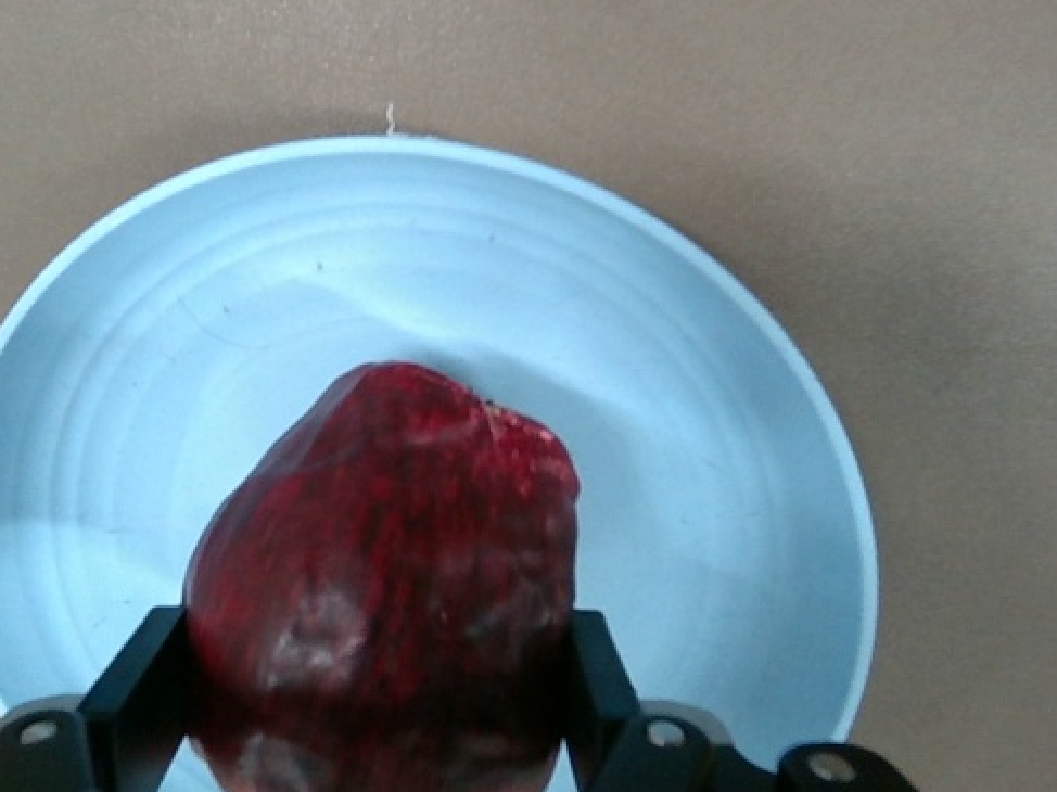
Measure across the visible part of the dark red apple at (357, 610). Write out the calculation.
Real size: about 6.2 cm
Opposite edges: (186, 595), (564, 630)
Size in pixels = sqrt((564 - 186)^2 + (630 - 595)^2) = 380 px
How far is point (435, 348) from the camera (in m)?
0.184
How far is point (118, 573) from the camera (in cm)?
20.5
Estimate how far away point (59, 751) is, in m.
0.107
